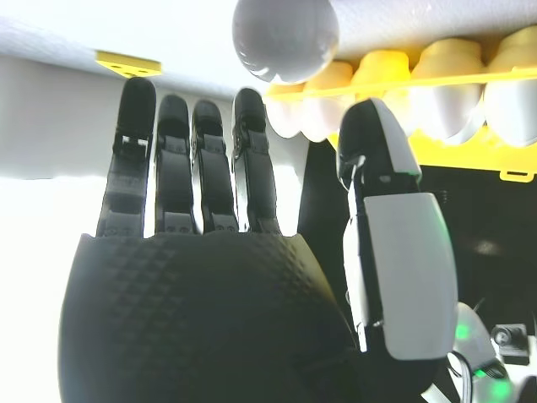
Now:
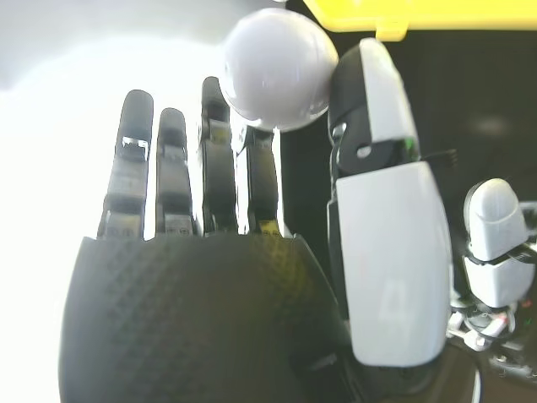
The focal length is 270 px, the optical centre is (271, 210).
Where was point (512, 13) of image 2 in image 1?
[472, 162]
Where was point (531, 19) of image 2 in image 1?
[485, 167]
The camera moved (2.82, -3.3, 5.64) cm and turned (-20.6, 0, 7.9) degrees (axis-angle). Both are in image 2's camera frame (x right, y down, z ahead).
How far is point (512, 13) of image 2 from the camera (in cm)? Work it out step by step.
Same point in image 1: (472, 162)
Lens distortion: too large to triangulate
Depth ≈ 15.4 cm
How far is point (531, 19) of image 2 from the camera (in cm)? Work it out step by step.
Same point in image 1: (485, 167)
Lens distortion: too large to triangulate
Depth ≈ 15.1 cm
